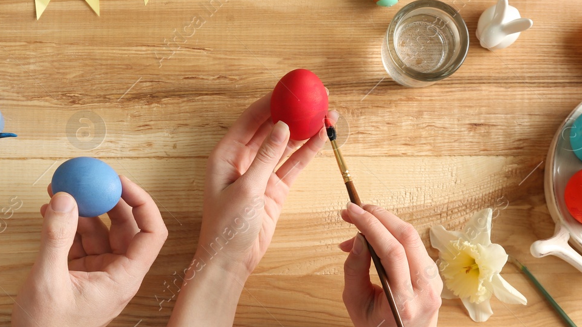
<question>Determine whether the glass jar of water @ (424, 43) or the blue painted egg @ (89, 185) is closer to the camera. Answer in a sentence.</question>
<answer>The blue painted egg is in front.</answer>
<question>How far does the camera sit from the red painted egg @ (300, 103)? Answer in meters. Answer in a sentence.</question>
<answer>I'd say 0.543 metres.</answer>
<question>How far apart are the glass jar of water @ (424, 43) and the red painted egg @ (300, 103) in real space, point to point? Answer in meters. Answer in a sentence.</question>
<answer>It comes to 0.146 metres.</answer>
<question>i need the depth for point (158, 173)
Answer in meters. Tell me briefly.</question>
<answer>Maybe 0.600 metres.</answer>
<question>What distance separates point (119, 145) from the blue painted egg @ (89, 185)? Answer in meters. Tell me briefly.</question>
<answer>roughly 0.094 metres</answer>
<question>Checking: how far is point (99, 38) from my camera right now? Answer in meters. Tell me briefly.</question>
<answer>About 0.607 metres from the camera.</answer>
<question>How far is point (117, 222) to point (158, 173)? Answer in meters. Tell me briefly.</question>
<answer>About 0.056 metres apart.</answer>
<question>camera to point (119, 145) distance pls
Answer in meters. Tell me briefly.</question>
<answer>0.601 metres.</answer>
